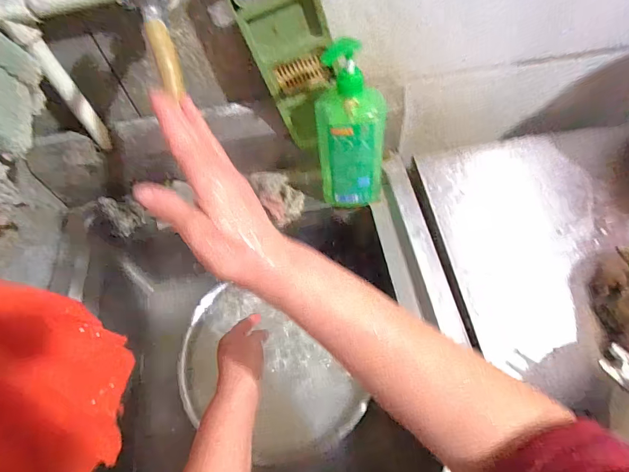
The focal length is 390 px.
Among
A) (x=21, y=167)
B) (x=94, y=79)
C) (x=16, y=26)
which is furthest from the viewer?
(x=21, y=167)

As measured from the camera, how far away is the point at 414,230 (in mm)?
598

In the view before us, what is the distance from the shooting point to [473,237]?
58.2 centimetres

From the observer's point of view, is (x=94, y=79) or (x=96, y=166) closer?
(x=94, y=79)

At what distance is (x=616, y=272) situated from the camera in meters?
0.510

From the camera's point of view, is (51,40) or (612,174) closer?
(51,40)

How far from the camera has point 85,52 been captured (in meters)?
0.503

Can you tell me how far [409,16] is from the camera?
531 millimetres

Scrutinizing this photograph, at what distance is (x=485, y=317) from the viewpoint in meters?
0.519

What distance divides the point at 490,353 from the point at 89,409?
0.504m

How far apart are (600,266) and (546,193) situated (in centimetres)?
13.3

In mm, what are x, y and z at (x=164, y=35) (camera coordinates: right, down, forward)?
(-146, -195, 374)

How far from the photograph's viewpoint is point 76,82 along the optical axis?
518 millimetres

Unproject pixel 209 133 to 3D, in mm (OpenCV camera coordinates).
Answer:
(-83, -81, 305)

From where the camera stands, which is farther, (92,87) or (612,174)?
(612,174)

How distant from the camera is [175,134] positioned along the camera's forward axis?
0.274 meters

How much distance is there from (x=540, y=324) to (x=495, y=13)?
17.44 inches

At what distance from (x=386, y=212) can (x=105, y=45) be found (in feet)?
1.515

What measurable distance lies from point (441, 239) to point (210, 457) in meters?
0.420

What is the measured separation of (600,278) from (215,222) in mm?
529

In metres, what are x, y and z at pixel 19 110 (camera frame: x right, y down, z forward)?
(-0.327, -0.139, 0.428)

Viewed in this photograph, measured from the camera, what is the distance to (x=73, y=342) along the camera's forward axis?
44.9 centimetres

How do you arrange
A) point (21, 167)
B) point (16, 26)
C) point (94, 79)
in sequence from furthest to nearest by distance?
point (21, 167)
point (94, 79)
point (16, 26)
